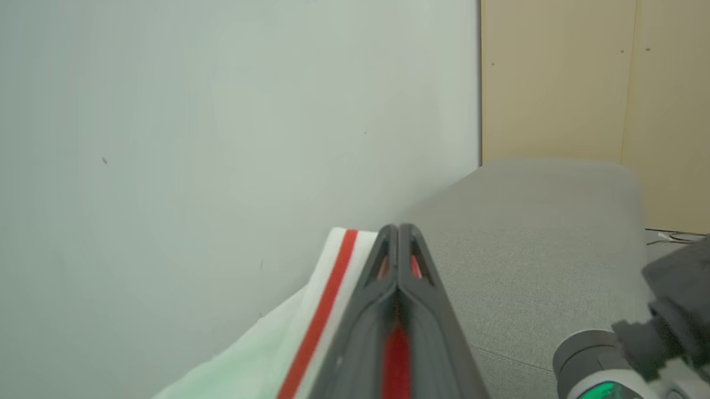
Point (407, 137) or point (168, 183), which one's closer?
A. point (168, 183) B. point (407, 137)
Answer: A
Quick one: depth of point (588, 78)?
A. 91.7 inches B. 44.5 inches C. 188.9 inches D. 389.2 inches
Answer: B
Tell me the distance from the camera to point (104, 163).
A. 18.3 inches B. 88.2 inches C. 8.3 inches D. 40.1 inches
Answer: A
Please report the distance between the lens and point (358, 224).
A. 35.6 inches B. 17.1 inches C. 24.7 inches D. 51.4 inches
Answer: A
How far away from the viewer does point (160, 245) sit?
A. 7.0 inches B. 10.0 inches C. 20.7 inches D. 14.4 inches
Answer: C
Estimate depth: point (158, 174).
A. 10.2 inches B. 20.4 inches
Answer: B
What is the Euclidean distance between point (160, 245) and point (588, 78)?
A. 85.0 inches B. 53.2 inches C. 33.3 inches
Answer: B
